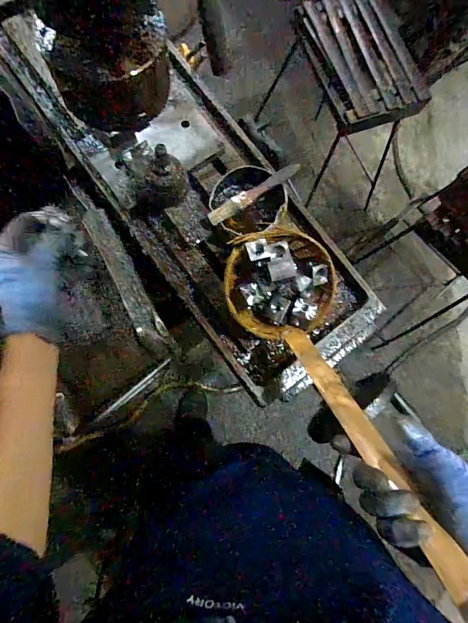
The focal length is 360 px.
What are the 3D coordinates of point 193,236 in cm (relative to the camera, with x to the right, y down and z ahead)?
(-5.9, -11.0, 52.6)

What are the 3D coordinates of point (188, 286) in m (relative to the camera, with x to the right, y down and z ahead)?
(-0.068, -0.037, 0.529)

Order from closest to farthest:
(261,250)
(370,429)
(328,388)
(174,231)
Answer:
(370,429) → (328,388) → (261,250) → (174,231)

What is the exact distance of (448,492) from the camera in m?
0.28

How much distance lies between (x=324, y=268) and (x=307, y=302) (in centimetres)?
5.1

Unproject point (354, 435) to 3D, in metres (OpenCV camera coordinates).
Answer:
(0.117, 0.120, 0.350)

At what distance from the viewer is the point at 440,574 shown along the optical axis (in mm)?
263

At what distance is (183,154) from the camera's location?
531mm

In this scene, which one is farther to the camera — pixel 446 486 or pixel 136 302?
pixel 136 302

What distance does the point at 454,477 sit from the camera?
28.2cm

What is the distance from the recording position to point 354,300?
1.829ft

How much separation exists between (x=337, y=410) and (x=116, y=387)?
0.821 feet

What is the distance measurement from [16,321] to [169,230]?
250 millimetres

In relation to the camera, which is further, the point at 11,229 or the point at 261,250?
the point at 261,250

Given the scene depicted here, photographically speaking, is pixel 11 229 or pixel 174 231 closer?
pixel 11 229

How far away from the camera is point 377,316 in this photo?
53.8 centimetres

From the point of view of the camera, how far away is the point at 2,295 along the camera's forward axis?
344 millimetres

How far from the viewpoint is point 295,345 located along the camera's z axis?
1.436 feet

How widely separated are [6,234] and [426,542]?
0.47m

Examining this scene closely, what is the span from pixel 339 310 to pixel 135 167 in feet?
1.22

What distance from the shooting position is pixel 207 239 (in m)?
0.53

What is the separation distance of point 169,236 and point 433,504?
44.0cm

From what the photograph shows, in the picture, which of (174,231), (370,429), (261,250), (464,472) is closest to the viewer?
(464,472)
